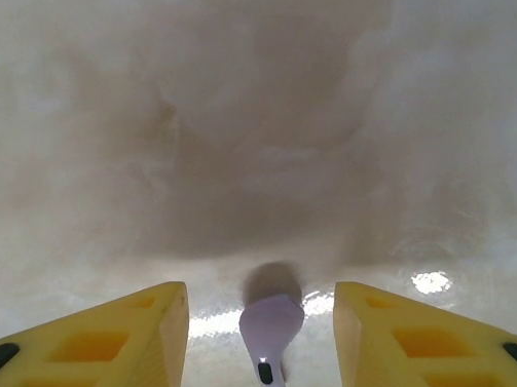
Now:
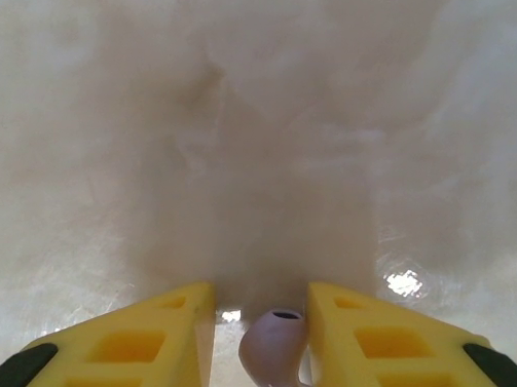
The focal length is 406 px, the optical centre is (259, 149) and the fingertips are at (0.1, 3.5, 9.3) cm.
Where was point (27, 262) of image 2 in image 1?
[31, 274]
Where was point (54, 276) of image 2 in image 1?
[54, 285]
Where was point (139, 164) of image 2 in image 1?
[112, 189]
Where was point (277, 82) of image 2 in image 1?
[220, 114]
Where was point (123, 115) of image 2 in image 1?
[96, 149]
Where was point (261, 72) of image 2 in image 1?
[207, 107]
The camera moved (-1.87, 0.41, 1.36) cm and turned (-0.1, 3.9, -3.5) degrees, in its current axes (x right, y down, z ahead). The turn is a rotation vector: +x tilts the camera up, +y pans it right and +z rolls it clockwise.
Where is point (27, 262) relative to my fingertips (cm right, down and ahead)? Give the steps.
In image 1: (31, 274)
Lens distortion: small
With the camera's turn undone = (31, 274) rotated by (0.1, -3.9, 3.5) degrees = (-14, 263)
Parallax in x = -14 − 27 = -41 px
Pixels from centre = -14 − 259 = -273 px
Depth = (focal length × move right − pixels from centre × move ahead) ÷ parallax = (406 × (-1.87) − (-273) × 1.36) ÷ (-41) = (-759.22 − (-371.28)) ÷ (-41) = -387.94 ÷ (-41) = 9.5 cm
Right of the camera = (x − centre x) × depth ÷ focal length = (27 − 259) × 9.5 ÷ 406 = -5.4 cm
Down from the camera = (y − centre y) × depth ÷ focal length = (262 − 149) × 9.5 ÷ 406 = 2.6 cm
Offset = (right, down, depth) − fingertips = (-5.4, 2.6, 9.5) − (0.1, 3.5, 9.3) = (-5.5, -0.9, 0.2) cm
Would the fingertips close on that exact spot? no
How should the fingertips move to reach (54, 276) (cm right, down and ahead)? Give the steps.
In image 1: (54, 285)
Lens distortion: small
With the camera's turn undone = (54, 285) rotated by (0.1, -3.9, 3.5) degrees = (10, 275)
Parallax in x = 10 − 54 = -44 px
Pixels from centre = 10 − 259 = -249 px
Depth = (focal length × move right − pixels from centre × move ahead) ÷ parallax = (406 × (-1.87) − (-249) × 1.36) ÷ (-44) = (-759.22 − (-338.64)) ÷ (-44) = -420.58 ÷ (-44) = 9.6 cm
Right of the camera = (x − centre x) × depth ÷ focal length = (54 − 259) × 9.6 ÷ 406 = -4.8 cm
Down from the camera = (y − centre y) × depth ÷ focal length = (276 − 149) × 9.6 ÷ 406 = 3.0 cm
Offset = (right, down, depth) − fingertips = (-4.8, 3.0, 9.6) − (0.1, 3.5, 9.3) = (-4.9, -0.5, 0.3) cm
Would the fingertips close on that exact spot? maybe
